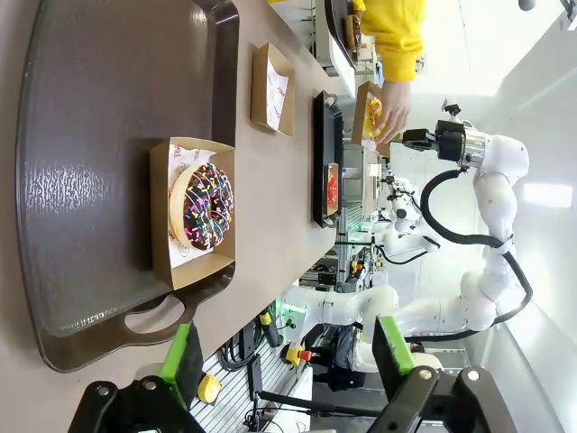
In this picture, how far from the camera is the spot at (x=262, y=267)? Measure in centimeters. Format: JSON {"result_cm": 58.4}
Can you estimate how far the spot at (x=118, y=99) is from the spot at (x=530, y=96)? Measure in centimeters. Format: JSON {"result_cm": 376.4}
From this vantage point, how far off is the spot at (x=41, y=306)? Measure in centimeters. Format: JSON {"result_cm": 18.8}
Which is at less depth: the spot at (x=364, y=187) or the spot at (x=380, y=300)? Format: JSON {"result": "spot at (x=380, y=300)"}
How far does the camera sit from the spot at (x=118, y=99)? Measure in centimeters. Format: JSON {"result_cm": 25.3}
Tell me the distance from the viewpoint to the spot at (x=143, y=252). Measure in centimeters. Format: JSON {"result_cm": 30.1}
What is the distance between the camera and the spot at (x=530, y=96)? Measure in centimeters. Format: JSON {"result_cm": 258.5}
Quick check: how far is the spot at (x=41, y=306) from the spot at (x=143, y=252)? Measure in centimeters. Format: JSON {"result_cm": 12.4}
